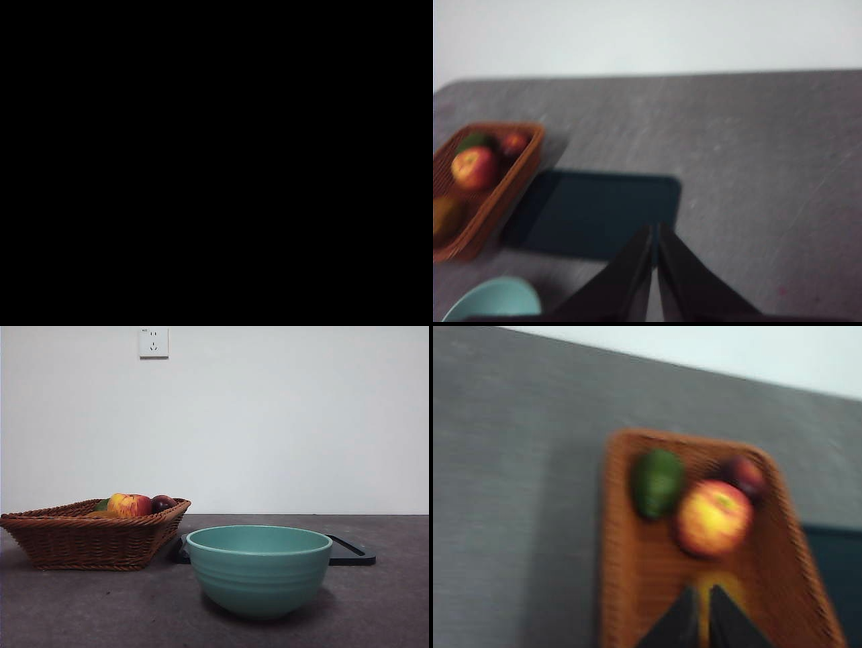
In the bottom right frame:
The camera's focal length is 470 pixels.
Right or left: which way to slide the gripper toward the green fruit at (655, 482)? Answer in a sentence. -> Horizontally, the green fruit at (655, 482) is offset from the gripper to the left.
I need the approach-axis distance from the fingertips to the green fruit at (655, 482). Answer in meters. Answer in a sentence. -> The approach depth from the fingertips to the green fruit at (655, 482) is about 0.329 m.
